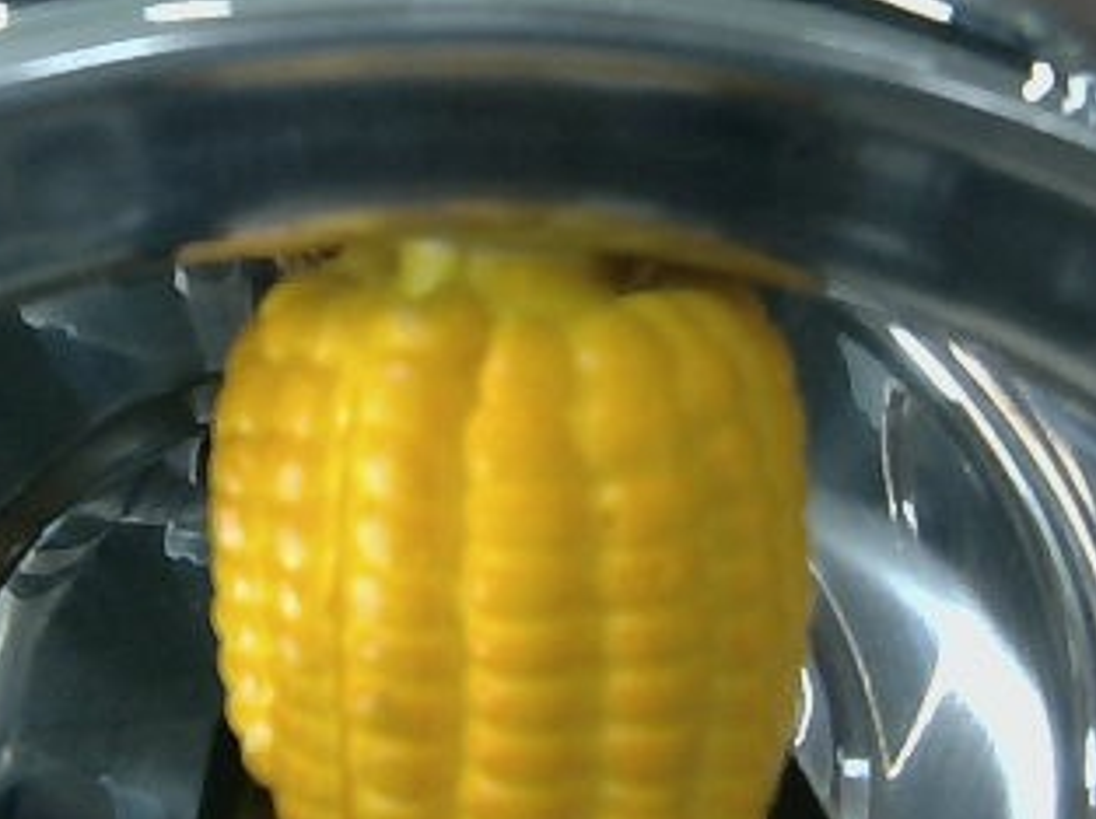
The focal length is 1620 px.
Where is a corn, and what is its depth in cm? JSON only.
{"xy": [509, 484], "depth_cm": 12.0}
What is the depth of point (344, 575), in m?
0.12
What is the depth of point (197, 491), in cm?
20.9
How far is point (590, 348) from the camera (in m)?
0.12
